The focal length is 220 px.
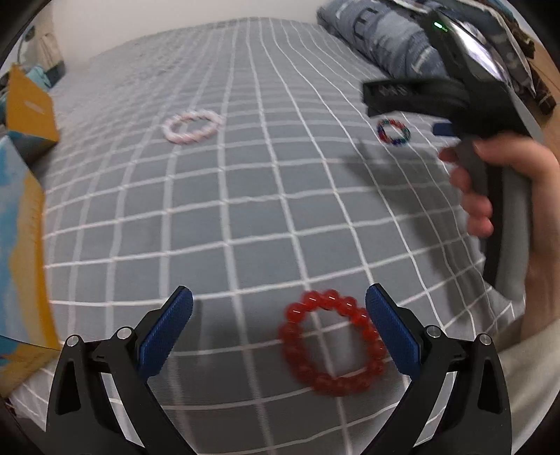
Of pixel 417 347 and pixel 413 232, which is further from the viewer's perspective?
pixel 413 232

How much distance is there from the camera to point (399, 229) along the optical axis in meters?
0.174

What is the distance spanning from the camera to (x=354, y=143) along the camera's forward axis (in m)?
0.229

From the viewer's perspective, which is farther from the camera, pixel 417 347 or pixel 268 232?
pixel 268 232

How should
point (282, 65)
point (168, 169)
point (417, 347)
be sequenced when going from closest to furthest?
point (417, 347), point (168, 169), point (282, 65)

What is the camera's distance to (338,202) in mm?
182

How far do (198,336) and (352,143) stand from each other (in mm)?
246

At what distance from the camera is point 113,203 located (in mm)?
158

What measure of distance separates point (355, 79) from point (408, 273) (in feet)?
1.520

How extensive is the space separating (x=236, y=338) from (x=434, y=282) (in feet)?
0.547

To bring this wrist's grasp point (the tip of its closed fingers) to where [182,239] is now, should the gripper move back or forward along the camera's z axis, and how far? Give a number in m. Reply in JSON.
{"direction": "forward", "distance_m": 0.020}

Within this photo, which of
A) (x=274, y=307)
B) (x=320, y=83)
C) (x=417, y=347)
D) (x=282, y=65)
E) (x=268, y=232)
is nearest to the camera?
(x=417, y=347)

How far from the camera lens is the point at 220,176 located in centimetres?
18.2

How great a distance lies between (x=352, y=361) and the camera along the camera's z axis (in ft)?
0.382

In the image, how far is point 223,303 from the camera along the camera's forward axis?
0.131 metres

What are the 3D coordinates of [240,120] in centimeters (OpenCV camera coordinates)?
(-4.7, -13.4, 23.7)

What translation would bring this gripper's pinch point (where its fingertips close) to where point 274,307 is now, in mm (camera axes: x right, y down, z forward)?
(-2, 15, 3)

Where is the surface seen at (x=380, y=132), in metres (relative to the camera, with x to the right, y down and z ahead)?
(0.140, -0.134, 0.249)

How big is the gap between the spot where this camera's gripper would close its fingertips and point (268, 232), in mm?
45

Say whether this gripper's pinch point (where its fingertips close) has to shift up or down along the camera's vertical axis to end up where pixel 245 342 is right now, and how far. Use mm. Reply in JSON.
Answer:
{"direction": "down", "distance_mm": 35}

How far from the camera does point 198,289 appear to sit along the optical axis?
0.134 m

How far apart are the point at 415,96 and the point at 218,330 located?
0.673 ft

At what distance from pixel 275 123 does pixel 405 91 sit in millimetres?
158

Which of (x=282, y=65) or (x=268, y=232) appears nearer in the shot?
(x=268, y=232)

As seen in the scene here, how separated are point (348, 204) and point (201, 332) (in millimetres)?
154

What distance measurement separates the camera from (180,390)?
0.095m

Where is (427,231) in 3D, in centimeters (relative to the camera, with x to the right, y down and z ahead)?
(14.7, 0.1, 17.6)
